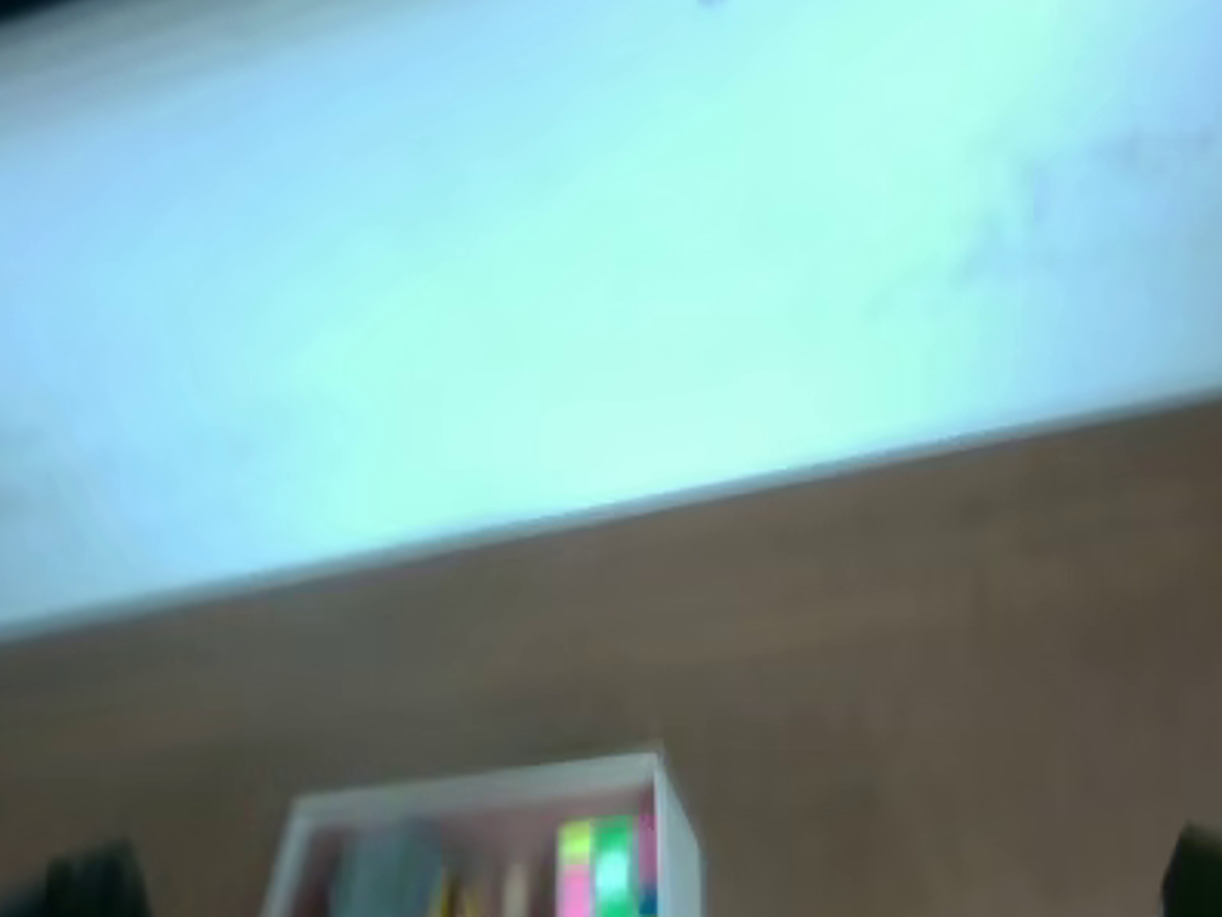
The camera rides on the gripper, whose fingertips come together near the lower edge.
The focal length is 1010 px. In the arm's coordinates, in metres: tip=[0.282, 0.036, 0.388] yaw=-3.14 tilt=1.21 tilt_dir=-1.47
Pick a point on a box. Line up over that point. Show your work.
Box: at (498, 810)
Where the gripper would land: below the image
Gap right in the image ≈ -0.161 m
Gap up in the image ≈ 0.205 m
Image right, in the arm's axes = (cos(yaw), sin(yaw)) = (cos(-3.14), sin(-3.14)) = (-1.000, -0.002)
Image up, in the arm's axes = (-sin(yaw), cos(yaw)) = (0.002, -1.000)
Move = gap right × image right + gap up × image up = -0.161 × (-1.000, -0.002) + 0.205 × (0.002, -1.000) = (0.161, -0.205) m
Target = tip + move = (0.282, 0.036) + (0.161, -0.205) = (0.443, -0.169) m
Length of the move = √(0.161² + (-0.205)²) = 0.261 m
Lined up to begin with (within 0.02 m)? 0.261 ≥ 0.02, so no
